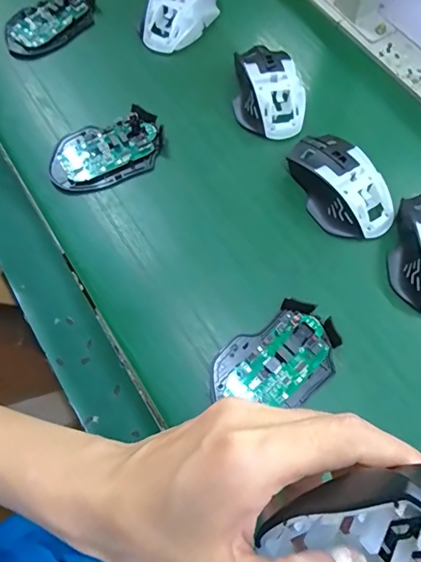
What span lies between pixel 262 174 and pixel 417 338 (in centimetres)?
20.6

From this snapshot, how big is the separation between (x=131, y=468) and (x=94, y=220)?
0.275 m

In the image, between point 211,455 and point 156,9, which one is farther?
point 156,9

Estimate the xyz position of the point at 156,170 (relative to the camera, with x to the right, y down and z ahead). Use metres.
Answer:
(-0.053, -0.109, 0.429)

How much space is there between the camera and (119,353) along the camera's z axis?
0.369 meters

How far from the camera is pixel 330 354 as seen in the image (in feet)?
1.165

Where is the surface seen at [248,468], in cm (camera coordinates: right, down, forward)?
(1.3, 6.4, 14.9)

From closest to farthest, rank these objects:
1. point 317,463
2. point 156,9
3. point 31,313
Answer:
point 317,463
point 31,313
point 156,9

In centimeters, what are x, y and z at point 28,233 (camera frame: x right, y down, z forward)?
(-17.2, -4.5, 41.0)

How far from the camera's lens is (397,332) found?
37.0 centimetres

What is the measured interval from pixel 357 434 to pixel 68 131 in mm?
415

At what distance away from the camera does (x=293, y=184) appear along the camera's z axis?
42.4 centimetres

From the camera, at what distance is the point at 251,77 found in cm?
43.1

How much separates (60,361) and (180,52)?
14.10 inches

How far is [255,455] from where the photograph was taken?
0.150 m

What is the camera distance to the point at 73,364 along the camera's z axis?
1.182 feet

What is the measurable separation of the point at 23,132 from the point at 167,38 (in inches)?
7.33

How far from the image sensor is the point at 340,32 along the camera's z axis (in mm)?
504

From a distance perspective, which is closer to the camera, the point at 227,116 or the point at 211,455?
the point at 211,455

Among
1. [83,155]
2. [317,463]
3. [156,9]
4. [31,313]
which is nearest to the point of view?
[317,463]

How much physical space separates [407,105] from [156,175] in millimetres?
287

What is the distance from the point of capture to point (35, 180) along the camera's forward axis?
43.1 centimetres

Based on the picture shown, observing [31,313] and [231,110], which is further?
[231,110]
